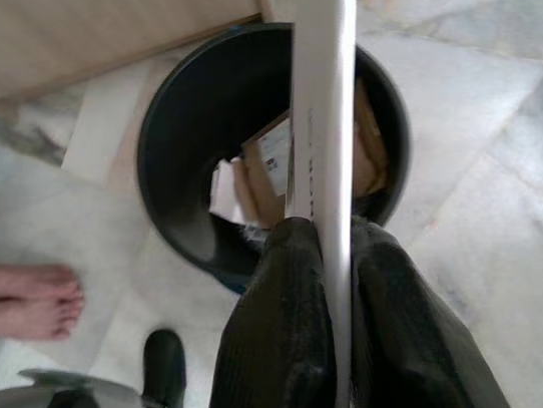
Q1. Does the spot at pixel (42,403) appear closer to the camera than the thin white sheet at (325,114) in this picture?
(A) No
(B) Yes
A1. (A) No

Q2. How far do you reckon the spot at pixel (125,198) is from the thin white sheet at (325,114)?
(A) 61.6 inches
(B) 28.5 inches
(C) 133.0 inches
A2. (B) 28.5 inches

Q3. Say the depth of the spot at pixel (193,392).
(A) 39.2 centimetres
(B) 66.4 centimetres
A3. (B) 66.4 centimetres

